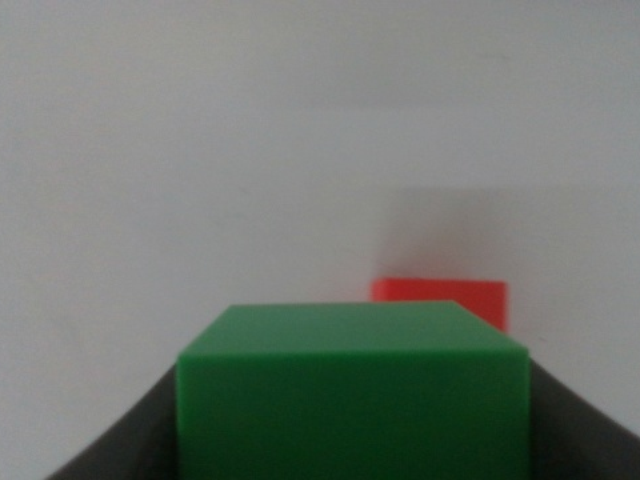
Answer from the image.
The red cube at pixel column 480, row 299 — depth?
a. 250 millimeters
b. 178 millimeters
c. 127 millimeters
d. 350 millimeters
a. 250 millimeters
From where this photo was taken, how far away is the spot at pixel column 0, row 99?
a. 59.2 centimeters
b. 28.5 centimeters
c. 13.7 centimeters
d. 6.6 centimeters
b. 28.5 centimeters
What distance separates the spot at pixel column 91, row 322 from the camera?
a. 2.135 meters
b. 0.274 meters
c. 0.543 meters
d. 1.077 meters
b. 0.274 meters
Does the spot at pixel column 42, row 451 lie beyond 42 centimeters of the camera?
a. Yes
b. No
b. No
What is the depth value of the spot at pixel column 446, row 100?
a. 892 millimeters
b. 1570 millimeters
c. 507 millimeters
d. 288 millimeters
d. 288 millimeters
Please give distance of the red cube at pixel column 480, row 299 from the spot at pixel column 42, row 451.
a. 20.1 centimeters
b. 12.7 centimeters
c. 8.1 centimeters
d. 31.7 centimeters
a. 20.1 centimeters
